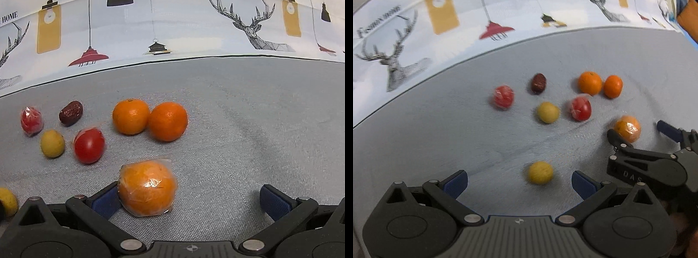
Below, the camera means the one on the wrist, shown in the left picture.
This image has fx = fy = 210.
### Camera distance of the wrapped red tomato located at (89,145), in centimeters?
approx. 15.9 centimeters

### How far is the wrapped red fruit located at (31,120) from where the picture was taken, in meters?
approx. 0.183 meters

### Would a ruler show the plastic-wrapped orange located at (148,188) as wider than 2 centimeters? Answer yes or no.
yes

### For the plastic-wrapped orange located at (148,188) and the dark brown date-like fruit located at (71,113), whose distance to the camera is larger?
the dark brown date-like fruit

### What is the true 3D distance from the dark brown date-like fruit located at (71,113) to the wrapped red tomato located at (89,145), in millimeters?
approx. 73 millimeters

